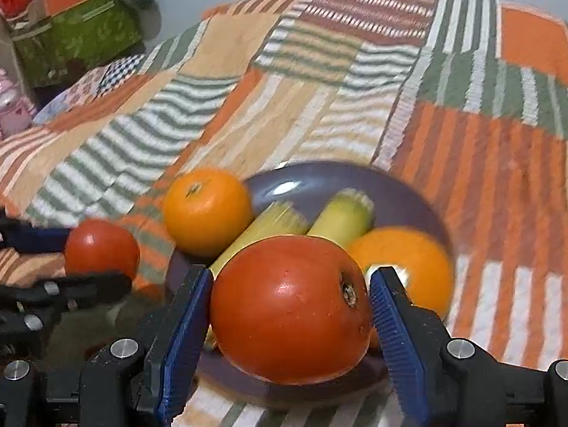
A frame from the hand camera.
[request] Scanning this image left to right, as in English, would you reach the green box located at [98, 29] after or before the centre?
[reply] Before
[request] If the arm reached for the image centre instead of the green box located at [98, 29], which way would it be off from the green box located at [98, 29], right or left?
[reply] Right
